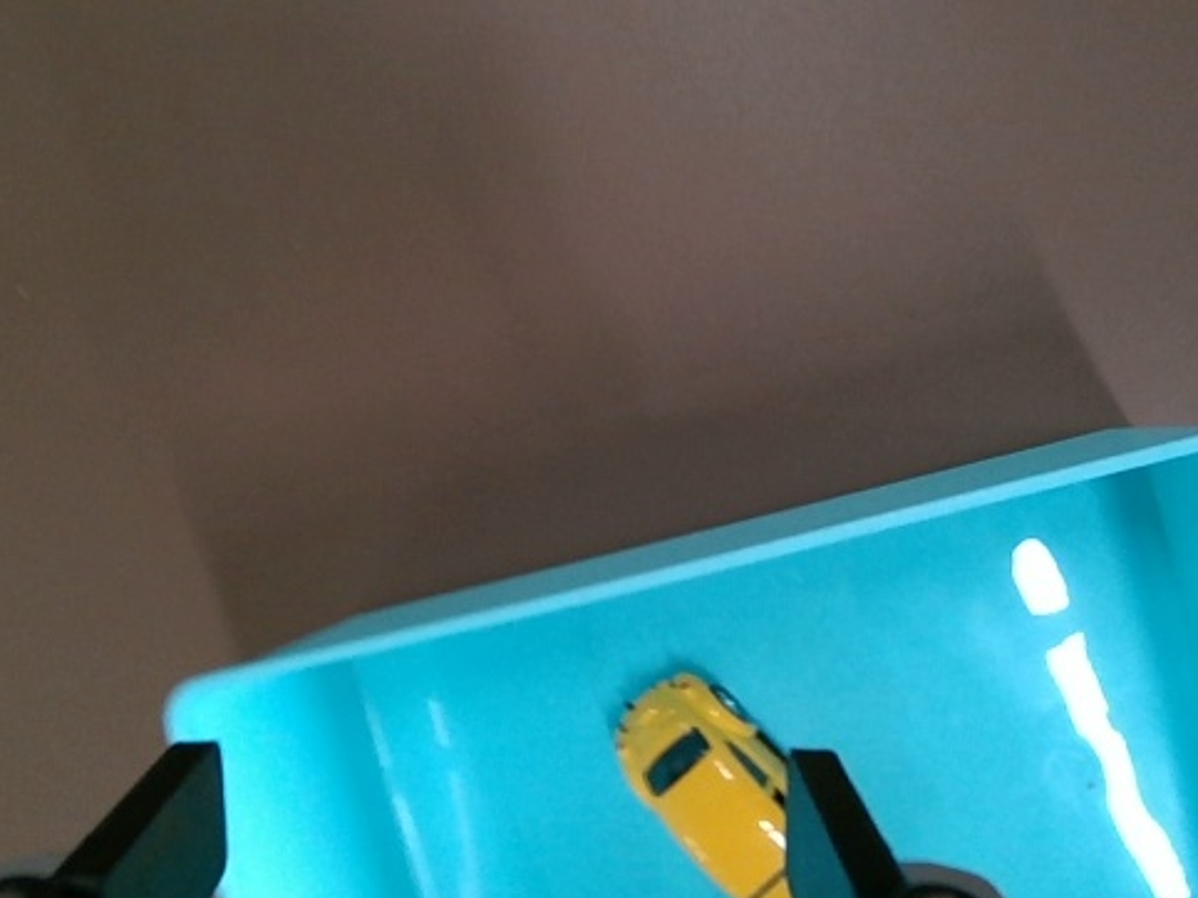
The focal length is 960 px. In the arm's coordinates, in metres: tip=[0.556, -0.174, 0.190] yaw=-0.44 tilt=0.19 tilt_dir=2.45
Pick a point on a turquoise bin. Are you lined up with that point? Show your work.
Turquoise bin: pixel (1075, 658)
Going straight down, the gripper lands at: (616, 589)
Gap right in the image ≈ 0.151 m
Gap up in the image ≈ -0.036 m
Image right, in the arm's axes = (cos(yaw), sin(yaw)) = (cos(-0.44), sin(-0.44)) = (0.905, -0.426)
Image up, in the arm's axes = (-sin(yaw), cos(yaw)) = (0.426, 0.905)
Move = gap right × image right + gap up × image up = 0.151 × (0.905, -0.426) + (-0.036) × (0.426, 0.905) = (0.121, -0.097) m
New position = tip + move = (0.556, -0.174) + (0.121, -0.097) = (0.677, -0.271) m
Length of the move = √(0.121² + (-0.097)²) = 0.155 m
Lined up (within 0.02 m)? 0.155 ≥ 0.02, so no
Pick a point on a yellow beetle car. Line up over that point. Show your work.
Yellow beetle car: pixel (700, 762)
Going straight down, the gripper lands at: (616, 589)
Gap right in the image ≈ 0.024 m
Gap up in the image ≈ -0.065 m
Image right, in the arm's axes = (cos(yaw), sin(yaw)) = (cos(-0.44), sin(-0.44)) = (0.905, -0.426)
Image up, in the arm's axes = (-sin(yaw), cos(yaw)) = (0.426, 0.905)
Move = gap right × image right + gap up × image up = 0.024 × (0.905, -0.426) + (-0.065) × (0.426, 0.905) = (-0.006, -0.069) m
New position = tip + move = (0.556, -0.174) + (-0.006, -0.069) = (0.550, -0.243) m
Length of the move = √((-0.006)² + (-0.069)²) = 0.069 m
Already lined up (within 0.02 m)? 0.069 ≥ 0.02, so no
